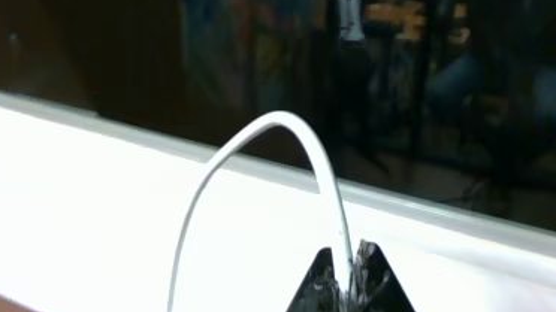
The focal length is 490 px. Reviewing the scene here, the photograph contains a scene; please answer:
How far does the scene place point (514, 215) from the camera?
1.576 feet

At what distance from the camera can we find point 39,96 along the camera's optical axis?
743 millimetres

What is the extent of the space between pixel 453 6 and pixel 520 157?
0.536 feet

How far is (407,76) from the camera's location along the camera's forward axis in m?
0.472

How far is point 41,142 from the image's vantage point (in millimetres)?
692

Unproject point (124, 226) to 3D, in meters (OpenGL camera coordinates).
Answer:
(-0.201, -0.092, -0.685)

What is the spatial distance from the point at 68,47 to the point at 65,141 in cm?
12.5

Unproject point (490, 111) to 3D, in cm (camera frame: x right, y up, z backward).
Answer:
(20.7, 4.3, -44.8)

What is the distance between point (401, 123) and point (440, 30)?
106mm

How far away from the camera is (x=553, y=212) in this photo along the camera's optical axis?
46.0cm

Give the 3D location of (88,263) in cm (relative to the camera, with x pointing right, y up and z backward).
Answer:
(-27.4, -15.6, -76.8)

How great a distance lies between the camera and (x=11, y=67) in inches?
29.30

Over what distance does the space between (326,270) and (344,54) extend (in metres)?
0.433

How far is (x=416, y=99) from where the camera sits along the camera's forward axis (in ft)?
1.567

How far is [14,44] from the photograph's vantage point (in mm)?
718

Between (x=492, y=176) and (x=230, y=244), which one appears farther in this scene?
(x=230, y=244)

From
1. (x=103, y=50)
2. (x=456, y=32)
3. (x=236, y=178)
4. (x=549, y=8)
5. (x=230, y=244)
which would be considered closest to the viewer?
(x=549, y=8)

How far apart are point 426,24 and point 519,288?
0.879 feet

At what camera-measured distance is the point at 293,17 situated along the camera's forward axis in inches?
19.67

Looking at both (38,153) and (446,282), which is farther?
(38,153)

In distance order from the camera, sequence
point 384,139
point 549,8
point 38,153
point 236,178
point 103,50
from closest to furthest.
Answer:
point 549,8, point 384,139, point 236,178, point 103,50, point 38,153

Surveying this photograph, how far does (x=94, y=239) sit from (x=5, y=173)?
17.2 centimetres
